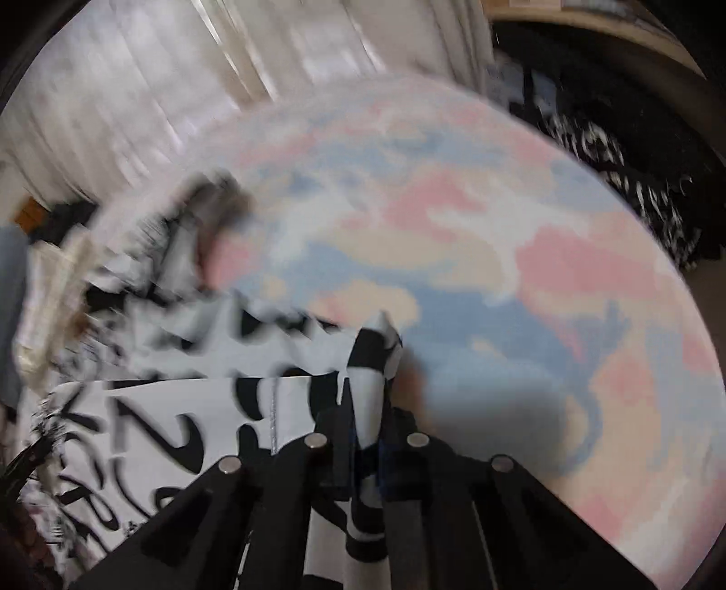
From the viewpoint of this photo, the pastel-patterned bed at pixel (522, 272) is 17 cm away.
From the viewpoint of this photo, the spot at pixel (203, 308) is 22 cm away.
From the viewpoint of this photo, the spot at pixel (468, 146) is 27 cm away.
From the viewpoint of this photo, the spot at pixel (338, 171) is 31 cm away.
